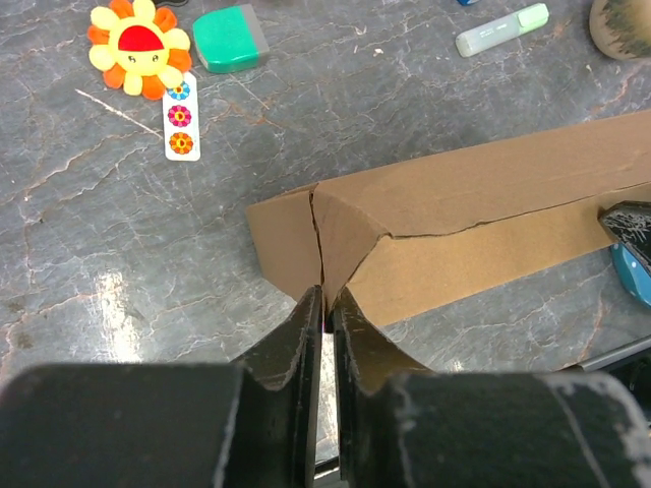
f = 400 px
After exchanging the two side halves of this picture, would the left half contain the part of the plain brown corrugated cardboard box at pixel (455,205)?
yes
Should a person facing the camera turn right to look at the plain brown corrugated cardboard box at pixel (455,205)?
no
